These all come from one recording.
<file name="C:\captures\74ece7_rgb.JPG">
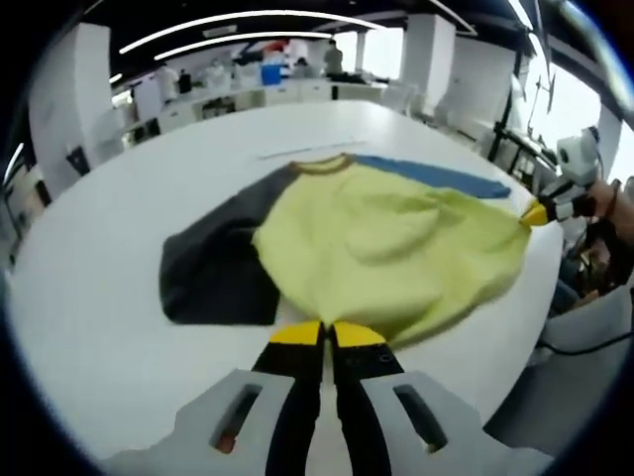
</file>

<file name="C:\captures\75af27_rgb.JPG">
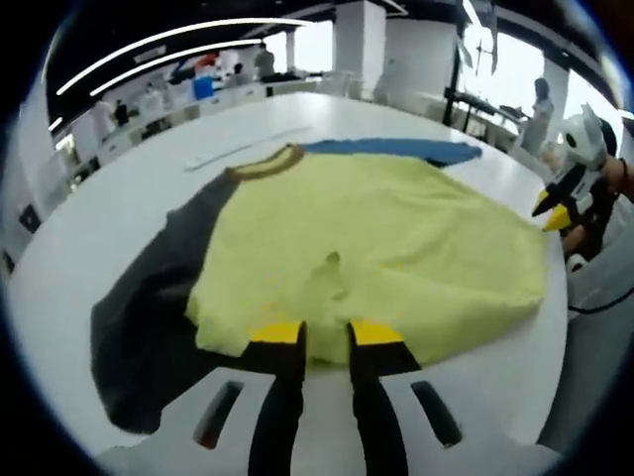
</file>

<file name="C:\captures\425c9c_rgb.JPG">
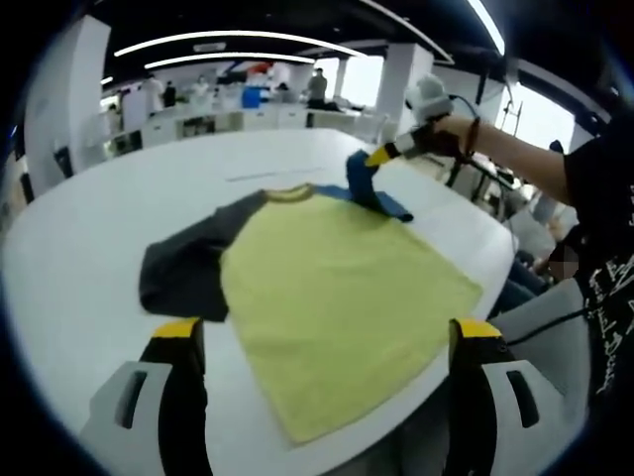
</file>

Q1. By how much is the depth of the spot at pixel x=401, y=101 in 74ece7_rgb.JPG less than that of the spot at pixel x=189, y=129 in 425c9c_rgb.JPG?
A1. 144.5 cm

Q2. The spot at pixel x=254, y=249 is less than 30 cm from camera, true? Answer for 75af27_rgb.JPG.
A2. Yes

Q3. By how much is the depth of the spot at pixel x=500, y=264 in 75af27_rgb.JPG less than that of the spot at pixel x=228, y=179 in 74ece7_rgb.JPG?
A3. 20.7 cm

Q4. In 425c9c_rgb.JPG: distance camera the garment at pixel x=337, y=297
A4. Approximately 26.6 cm

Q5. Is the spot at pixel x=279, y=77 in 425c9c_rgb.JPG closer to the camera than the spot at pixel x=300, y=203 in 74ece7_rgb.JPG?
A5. No

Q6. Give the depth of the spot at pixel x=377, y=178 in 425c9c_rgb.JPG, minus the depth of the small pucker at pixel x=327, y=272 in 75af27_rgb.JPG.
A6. 48.1 cm

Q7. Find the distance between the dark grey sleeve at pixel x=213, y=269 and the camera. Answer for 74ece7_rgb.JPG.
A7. Approximately 21.8 cm

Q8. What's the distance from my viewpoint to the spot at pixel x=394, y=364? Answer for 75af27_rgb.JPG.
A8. Approximately 6.7 cm

